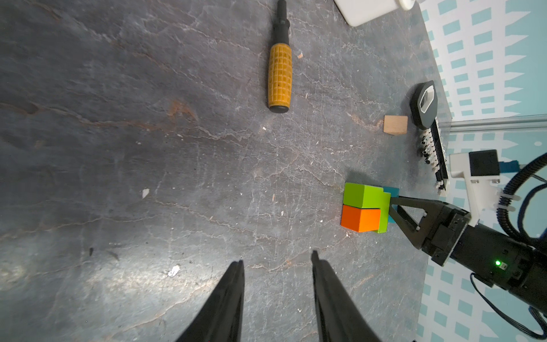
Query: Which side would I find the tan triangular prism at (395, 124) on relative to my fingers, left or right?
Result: right
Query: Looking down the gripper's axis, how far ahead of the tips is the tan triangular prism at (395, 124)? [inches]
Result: 10.9
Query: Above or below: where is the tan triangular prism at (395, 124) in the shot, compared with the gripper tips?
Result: above
